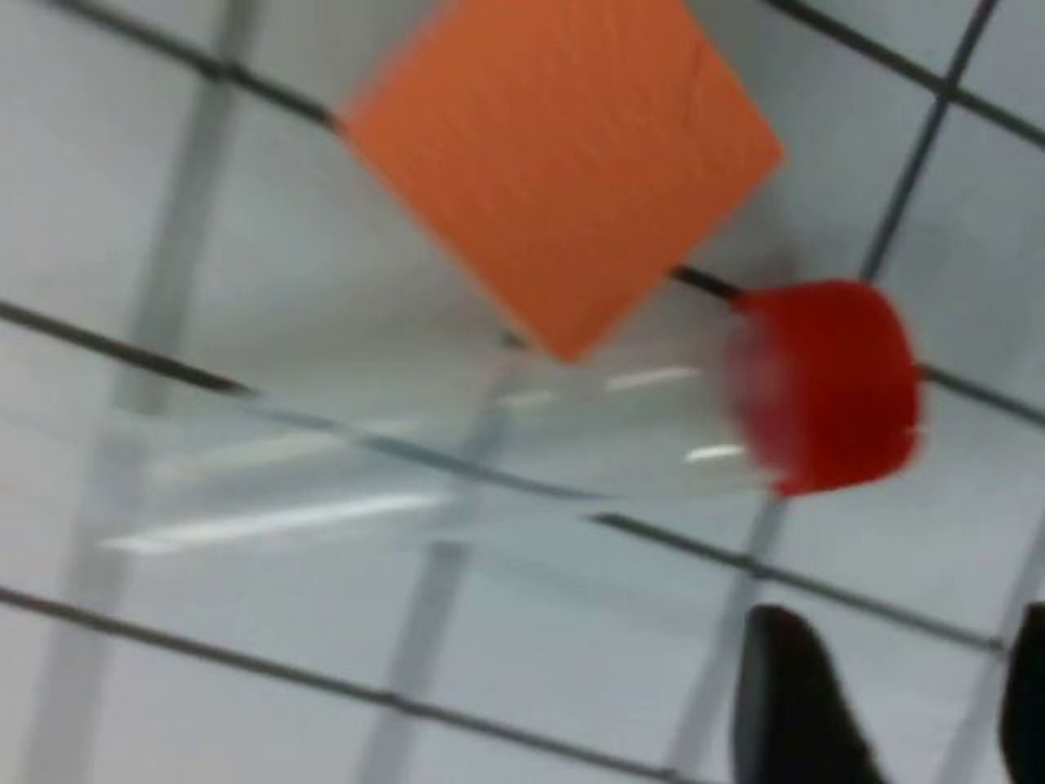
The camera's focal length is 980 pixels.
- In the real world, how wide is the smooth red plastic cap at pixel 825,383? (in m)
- 0.029 metres
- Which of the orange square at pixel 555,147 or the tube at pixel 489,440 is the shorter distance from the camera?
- Should be the orange square.
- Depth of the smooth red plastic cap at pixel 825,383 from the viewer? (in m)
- Maybe 0.150 metres.
